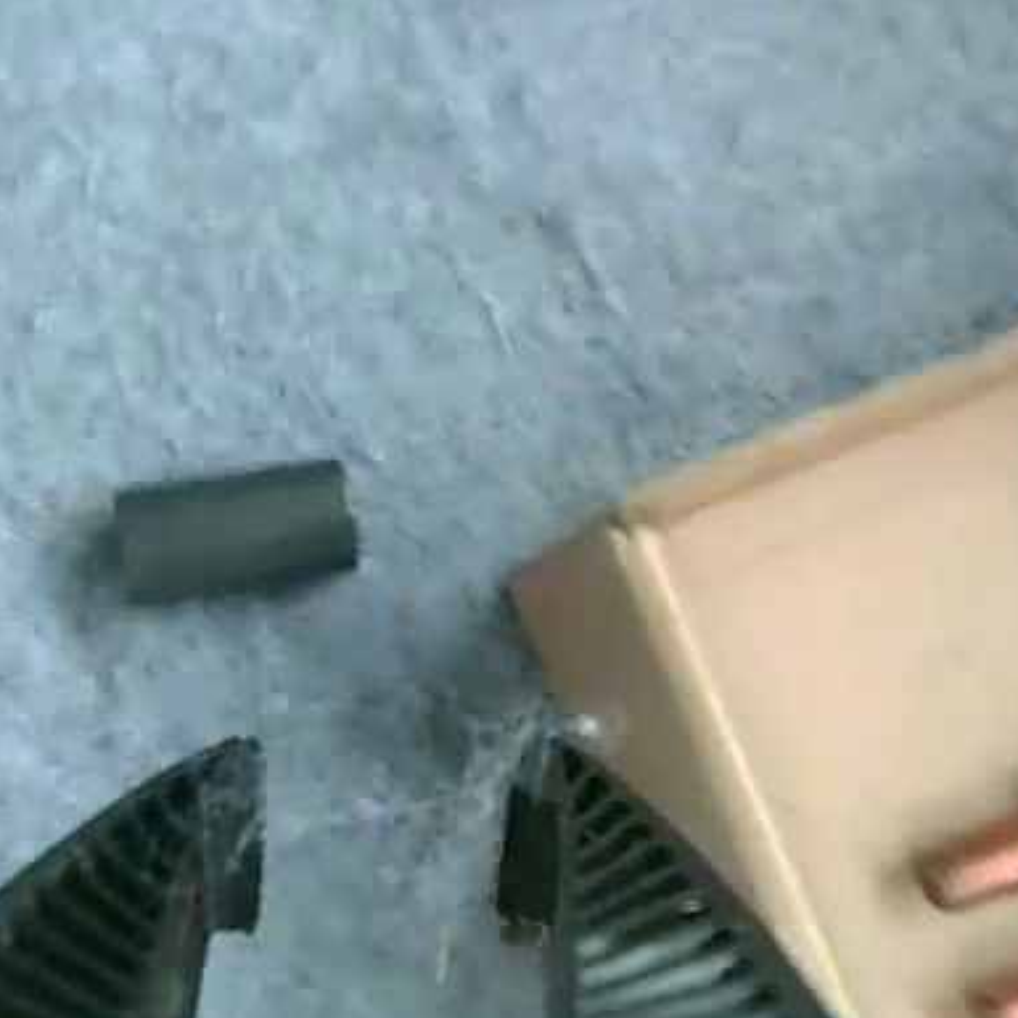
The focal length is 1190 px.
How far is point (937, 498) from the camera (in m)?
0.194
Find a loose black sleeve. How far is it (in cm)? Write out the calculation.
Location: (236, 527)
Opposite edges: (90, 556), (352, 518)
Size in pixels = √((352 − 90)² + (556 − 518)²) = 265 px
Physical size ≈ 4.1 cm
Distance = focal length × physical size / size in pixels = 1190 × 4.1 / 265 = 18.4 cm
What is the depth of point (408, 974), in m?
0.176
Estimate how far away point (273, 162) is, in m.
0.194
